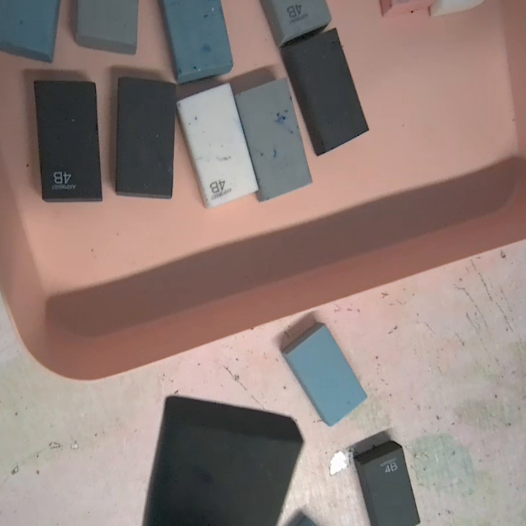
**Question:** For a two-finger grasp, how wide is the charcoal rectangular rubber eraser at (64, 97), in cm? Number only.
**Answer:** 2.5

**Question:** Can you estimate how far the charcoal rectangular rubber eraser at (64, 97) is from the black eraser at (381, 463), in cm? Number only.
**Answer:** 22.5

